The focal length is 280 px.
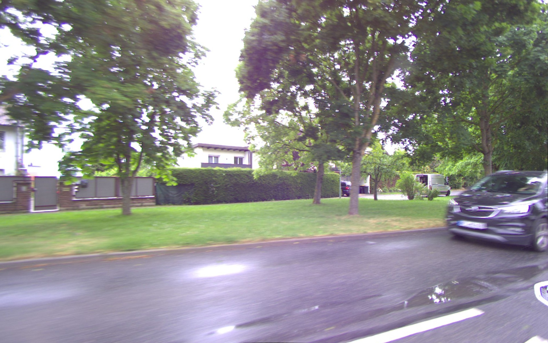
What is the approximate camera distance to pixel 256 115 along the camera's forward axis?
61.9ft

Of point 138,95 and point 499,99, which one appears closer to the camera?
point 138,95

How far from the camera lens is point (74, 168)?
40.2ft

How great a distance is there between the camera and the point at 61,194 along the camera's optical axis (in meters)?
15.8

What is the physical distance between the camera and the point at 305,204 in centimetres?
1649

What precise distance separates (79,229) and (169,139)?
23.6 feet

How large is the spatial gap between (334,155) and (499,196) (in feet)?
16.4

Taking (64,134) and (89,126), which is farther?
(64,134)

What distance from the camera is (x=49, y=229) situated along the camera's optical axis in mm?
7824

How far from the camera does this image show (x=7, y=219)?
1120 cm

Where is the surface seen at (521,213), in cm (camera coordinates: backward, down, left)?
(-600, 81, -524)

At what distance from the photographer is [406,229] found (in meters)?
7.28

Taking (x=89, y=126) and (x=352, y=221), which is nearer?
(x=352, y=221)

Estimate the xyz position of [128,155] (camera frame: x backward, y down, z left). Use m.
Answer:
(-12.71, -0.78, 6.68)

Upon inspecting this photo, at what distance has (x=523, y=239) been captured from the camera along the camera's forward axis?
6532 millimetres

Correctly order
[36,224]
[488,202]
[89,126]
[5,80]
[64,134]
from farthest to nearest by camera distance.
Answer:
1. [64,134]
2. [89,126]
3. [36,224]
4. [5,80]
5. [488,202]

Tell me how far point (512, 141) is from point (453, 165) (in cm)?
935

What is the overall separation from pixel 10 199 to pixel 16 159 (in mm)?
11262

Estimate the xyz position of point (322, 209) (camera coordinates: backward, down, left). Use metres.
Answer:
(-12.96, 1.57, -2.14)

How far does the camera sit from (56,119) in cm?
676

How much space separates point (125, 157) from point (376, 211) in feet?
37.1

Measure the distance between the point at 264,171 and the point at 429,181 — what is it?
819 inches

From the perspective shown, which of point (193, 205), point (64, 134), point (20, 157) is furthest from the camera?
point (20, 157)
